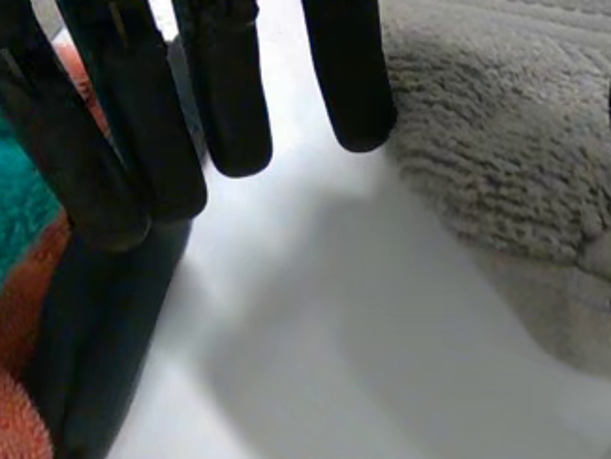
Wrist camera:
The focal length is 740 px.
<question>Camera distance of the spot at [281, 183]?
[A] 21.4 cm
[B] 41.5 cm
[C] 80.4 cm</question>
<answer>[A] 21.4 cm</answer>
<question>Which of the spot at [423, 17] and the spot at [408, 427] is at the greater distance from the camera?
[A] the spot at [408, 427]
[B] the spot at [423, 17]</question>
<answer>[B] the spot at [423, 17]</answer>
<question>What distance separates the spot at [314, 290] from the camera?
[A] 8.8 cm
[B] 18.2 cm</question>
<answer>[B] 18.2 cm</answer>
